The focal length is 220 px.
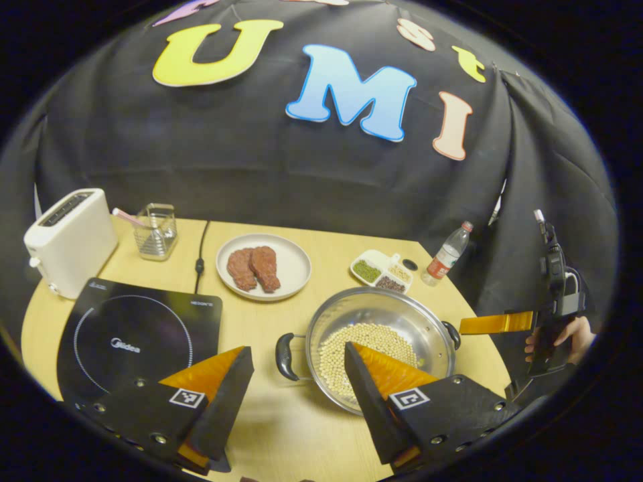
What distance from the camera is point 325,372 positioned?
0.27m

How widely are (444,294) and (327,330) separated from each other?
0.45m

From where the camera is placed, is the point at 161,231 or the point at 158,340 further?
the point at 161,231

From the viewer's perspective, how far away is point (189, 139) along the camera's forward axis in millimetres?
424

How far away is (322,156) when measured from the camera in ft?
1.82

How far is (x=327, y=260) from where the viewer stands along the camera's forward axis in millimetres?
593

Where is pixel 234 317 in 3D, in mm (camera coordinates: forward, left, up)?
(356, 163, -166)

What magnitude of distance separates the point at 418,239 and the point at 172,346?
3.133ft

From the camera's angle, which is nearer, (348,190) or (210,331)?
(210,331)

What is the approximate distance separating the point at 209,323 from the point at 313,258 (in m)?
0.35

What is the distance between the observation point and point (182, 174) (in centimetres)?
47.9

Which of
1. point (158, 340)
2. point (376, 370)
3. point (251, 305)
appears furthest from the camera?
point (251, 305)

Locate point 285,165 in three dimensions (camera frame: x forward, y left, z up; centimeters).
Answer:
(55.5, 9.5, 24.1)

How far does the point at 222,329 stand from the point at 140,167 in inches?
21.78

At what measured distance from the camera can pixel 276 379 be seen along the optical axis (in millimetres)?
268

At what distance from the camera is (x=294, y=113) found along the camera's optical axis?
0.46 m

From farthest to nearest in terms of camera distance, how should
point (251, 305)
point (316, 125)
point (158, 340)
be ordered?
point (316, 125) → point (251, 305) → point (158, 340)

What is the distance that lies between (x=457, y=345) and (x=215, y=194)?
2.452 feet

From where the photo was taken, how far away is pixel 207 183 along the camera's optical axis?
522 mm

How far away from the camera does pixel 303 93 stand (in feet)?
1.39

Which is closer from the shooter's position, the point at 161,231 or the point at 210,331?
the point at 210,331

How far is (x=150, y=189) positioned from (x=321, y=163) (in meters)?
0.52

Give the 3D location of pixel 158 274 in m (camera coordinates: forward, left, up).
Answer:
(0.377, 0.368, -0.087)
